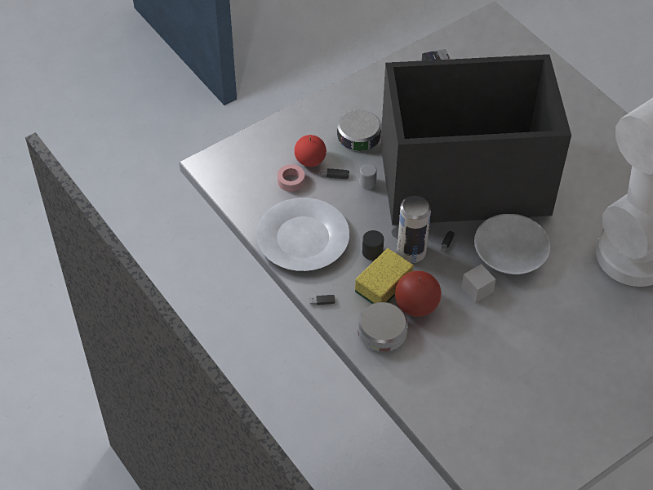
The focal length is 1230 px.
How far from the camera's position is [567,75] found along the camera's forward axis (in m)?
2.52

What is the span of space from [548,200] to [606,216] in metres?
0.14

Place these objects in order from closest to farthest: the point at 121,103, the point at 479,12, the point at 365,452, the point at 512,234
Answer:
the point at 512,234 → the point at 479,12 → the point at 365,452 → the point at 121,103

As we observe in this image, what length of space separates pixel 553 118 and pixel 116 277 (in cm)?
81.5

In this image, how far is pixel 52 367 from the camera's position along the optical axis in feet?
10.11

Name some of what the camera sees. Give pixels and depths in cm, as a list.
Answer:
- cylinder (372, 245): 219.5 cm

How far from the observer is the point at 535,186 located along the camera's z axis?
2.22 metres

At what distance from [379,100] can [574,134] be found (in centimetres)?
39.1

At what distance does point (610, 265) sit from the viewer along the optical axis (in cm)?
218.4

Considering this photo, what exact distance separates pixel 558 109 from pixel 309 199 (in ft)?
1.59

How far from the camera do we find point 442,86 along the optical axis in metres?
2.27

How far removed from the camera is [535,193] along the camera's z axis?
2238 mm

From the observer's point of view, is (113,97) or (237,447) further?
(113,97)

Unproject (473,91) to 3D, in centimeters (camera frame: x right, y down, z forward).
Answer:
(27.1, -28.5, 228.2)

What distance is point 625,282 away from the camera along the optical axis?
2.19m

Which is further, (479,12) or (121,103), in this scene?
(121,103)

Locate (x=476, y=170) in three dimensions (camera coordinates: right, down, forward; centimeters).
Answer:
(26.4, -13.2, 217.2)

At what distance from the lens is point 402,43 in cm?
380.3
